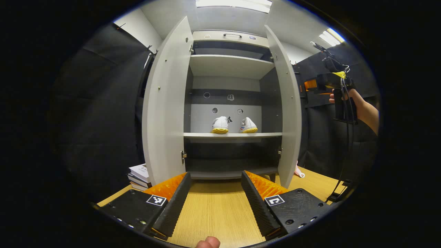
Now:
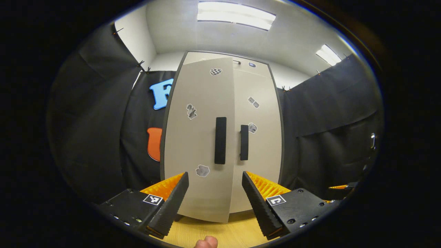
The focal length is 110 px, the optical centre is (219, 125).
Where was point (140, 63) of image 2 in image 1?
[148, 47]
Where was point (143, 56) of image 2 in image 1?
[150, 41]
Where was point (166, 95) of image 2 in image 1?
hidden
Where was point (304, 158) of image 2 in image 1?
[313, 131]
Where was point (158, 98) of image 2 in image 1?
hidden
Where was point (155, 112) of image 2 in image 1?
hidden
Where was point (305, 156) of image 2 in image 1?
[314, 128]
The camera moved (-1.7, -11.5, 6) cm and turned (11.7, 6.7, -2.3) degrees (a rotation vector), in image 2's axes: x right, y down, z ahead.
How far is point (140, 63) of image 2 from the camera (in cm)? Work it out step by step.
Same point in image 1: (148, 47)
Lens distortion: too large to triangulate
Depth by eye: about 73.5 cm
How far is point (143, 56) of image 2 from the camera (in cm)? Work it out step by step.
Same point in image 1: (150, 41)
Lens distortion: too large to triangulate
Depth by eye: about 108.7 cm
